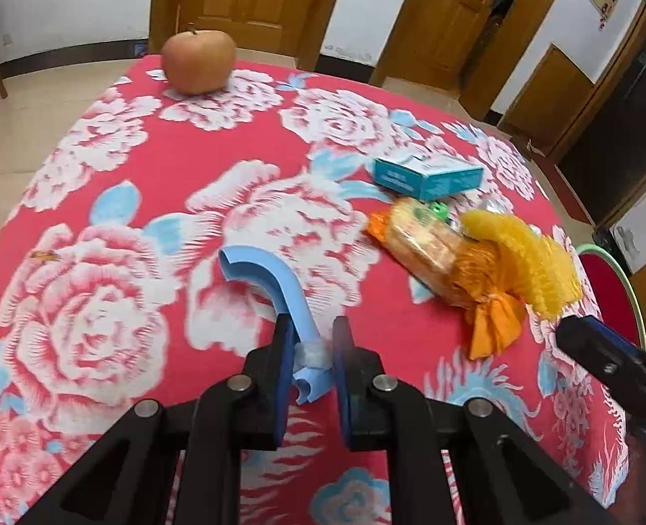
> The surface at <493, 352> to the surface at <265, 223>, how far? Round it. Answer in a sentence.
The surface at <493, 352> and the surface at <265, 223> are 16 centimeters apart.
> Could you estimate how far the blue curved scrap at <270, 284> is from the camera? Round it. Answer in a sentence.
The estimated depth of the blue curved scrap at <270, 284> from the camera is 13 centimeters.
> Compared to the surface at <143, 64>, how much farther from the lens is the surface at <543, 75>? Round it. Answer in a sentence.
Relative to the surface at <143, 64>, the surface at <543, 75> is further back by 128 centimeters.
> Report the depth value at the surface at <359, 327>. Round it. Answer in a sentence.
The distance from the camera to the surface at <359, 327> comes out to 16 centimeters.
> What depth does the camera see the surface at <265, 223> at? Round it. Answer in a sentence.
The camera is separated from the surface at <265, 223> by 18 centimeters.
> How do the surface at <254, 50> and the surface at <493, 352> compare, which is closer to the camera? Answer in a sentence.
Of the two, the surface at <254, 50> and the surface at <493, 352>, the one nearest the camera is the surface at <493, 352>.
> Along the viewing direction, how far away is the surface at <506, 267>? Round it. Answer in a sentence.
The depth of the surface at <506, 267> is 16 centimeters.
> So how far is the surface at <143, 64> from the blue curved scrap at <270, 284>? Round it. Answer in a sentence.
The actual distance between the surface at <143, 64> and the blue curved scrap at <270, 284> is close to 32 centimeters.
